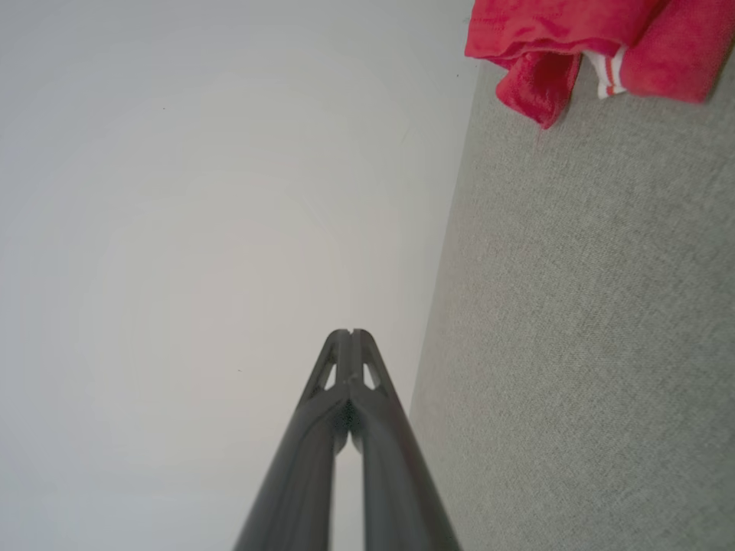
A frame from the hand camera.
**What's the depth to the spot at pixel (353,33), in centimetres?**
49.9

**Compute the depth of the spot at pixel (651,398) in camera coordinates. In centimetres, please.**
14.3

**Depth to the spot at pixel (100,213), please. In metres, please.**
0.530

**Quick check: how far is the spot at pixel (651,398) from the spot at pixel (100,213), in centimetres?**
64.6

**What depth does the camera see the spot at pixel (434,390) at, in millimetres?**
406

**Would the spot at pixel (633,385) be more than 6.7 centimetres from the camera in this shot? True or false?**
True.

